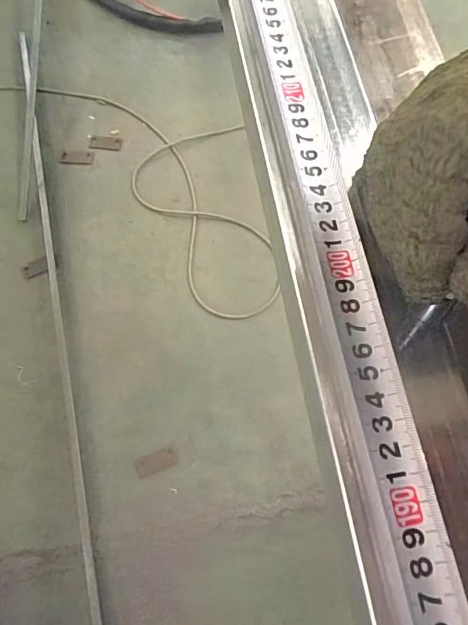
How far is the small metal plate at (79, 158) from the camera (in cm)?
133.5
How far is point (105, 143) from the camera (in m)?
1.349
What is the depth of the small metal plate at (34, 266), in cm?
121.9
